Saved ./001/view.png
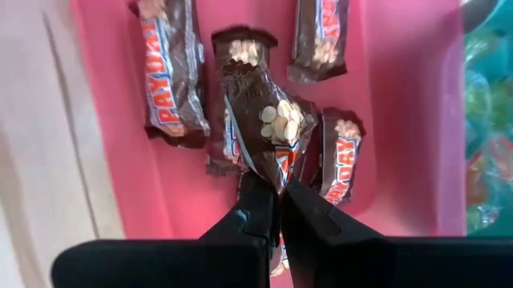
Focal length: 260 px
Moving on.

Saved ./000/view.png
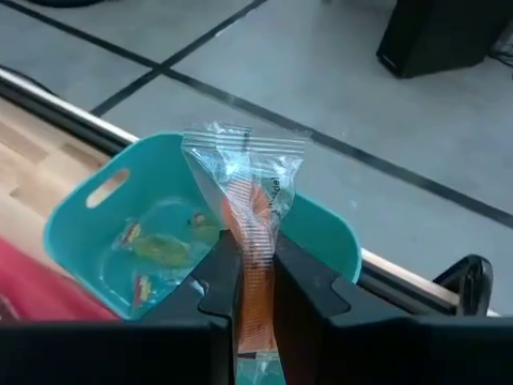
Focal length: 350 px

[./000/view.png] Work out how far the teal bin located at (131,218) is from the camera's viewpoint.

roughly 31.7 cm

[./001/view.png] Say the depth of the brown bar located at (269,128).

roughly 8.9 cm

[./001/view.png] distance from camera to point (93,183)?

roughly 16.4 cm

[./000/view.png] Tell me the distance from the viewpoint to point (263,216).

roughly 10.2 cm

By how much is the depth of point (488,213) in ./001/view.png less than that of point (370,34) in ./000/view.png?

223.5 cm

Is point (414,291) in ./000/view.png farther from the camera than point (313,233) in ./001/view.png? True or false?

true

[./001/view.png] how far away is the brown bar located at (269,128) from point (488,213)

roughly 24.5 cm

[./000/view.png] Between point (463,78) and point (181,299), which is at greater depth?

point (463,78)

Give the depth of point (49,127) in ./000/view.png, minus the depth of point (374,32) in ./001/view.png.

20.8 cm

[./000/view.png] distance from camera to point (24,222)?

roughly 32.0 cm

